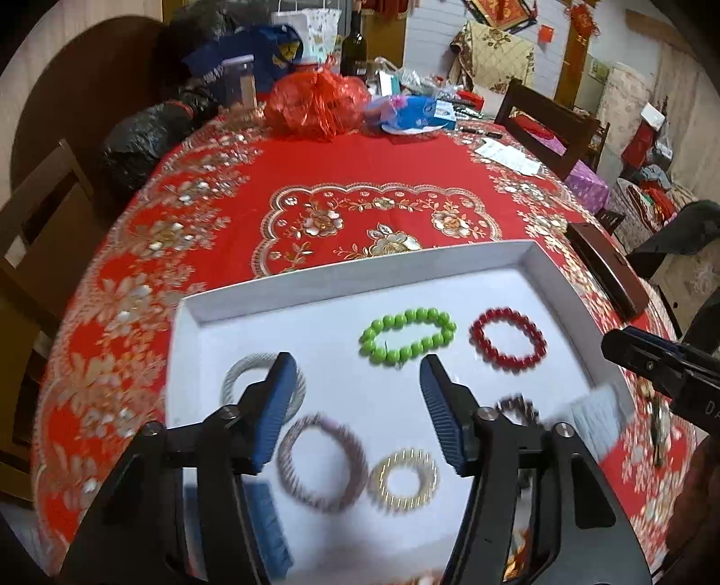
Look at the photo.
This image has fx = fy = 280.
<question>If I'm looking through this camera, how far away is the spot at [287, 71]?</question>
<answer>about 53.3cm</answer>
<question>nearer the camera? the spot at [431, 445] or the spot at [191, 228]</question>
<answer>the spot at [431, 445]</answer>
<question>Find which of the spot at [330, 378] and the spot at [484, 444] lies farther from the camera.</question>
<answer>the spot at [330, 378]</answer>
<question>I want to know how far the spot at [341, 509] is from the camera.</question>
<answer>about 13.2cm</answer>
